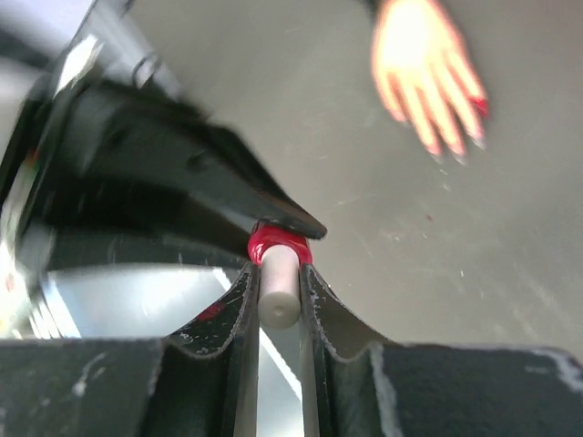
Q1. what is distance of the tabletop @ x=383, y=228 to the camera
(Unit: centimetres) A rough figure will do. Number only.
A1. 42

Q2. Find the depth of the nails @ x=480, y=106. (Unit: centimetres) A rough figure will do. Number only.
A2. 35

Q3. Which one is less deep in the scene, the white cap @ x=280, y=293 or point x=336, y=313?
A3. point x=336, y=313

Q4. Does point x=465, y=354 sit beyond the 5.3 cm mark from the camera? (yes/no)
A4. No

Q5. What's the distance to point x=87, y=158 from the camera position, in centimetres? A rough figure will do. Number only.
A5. 11

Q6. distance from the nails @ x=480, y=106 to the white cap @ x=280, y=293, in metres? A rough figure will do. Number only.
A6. 0.33

